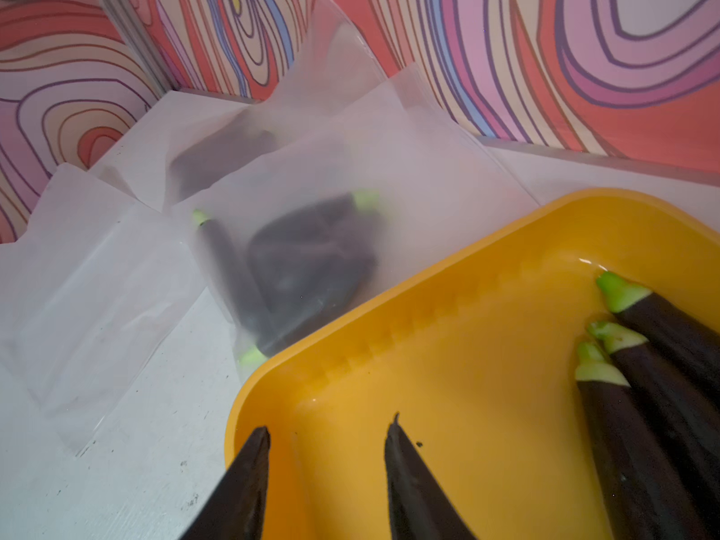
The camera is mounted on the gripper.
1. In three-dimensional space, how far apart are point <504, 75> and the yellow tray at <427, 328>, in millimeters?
Somewhere around 289 millimeters.
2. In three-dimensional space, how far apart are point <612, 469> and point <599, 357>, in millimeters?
Somewhere around 74 millimeters.
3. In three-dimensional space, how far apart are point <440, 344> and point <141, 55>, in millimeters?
Somewhere around 741 millimeters.
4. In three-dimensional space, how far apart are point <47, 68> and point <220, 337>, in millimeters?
Somewhere around 551 millimeters.
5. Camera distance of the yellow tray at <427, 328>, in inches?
Around 11.1 inches.
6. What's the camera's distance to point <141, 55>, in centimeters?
Estimated at 55.9 centimeters.
